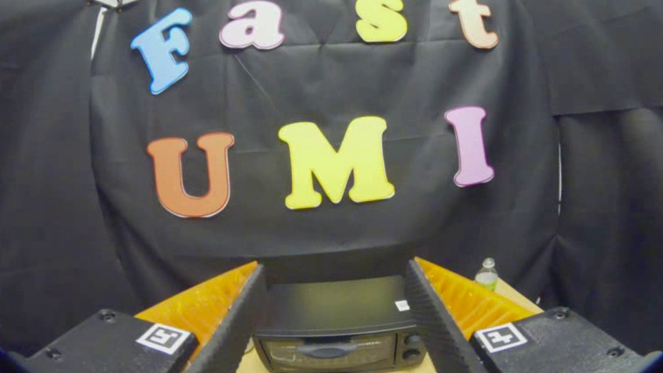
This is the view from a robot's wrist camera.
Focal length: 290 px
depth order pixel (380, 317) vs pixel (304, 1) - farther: Pixel (304, 1)
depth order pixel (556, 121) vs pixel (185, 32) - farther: Pixel (556, 121)
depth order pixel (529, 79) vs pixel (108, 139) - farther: Pixel (529, 79)
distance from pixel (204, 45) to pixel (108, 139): 52.4 cm
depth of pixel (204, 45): 83.3 cm
